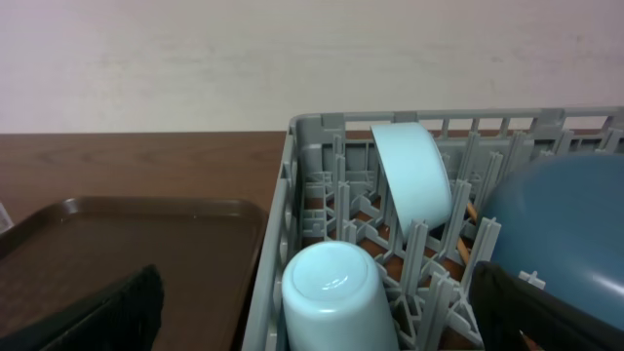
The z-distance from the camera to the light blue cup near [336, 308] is 15.9 centimetres.
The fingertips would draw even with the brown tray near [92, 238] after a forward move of 22.7 centimetres.
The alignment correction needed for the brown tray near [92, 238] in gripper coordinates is 25.4 centimetres to the left and 14.8 centimetres down.
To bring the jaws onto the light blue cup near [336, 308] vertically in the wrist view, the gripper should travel 5.7 centimetres down.
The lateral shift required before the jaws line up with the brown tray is 25.4 centimetres to the left.
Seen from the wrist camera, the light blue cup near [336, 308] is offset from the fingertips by 1.4 centimetres to the right.
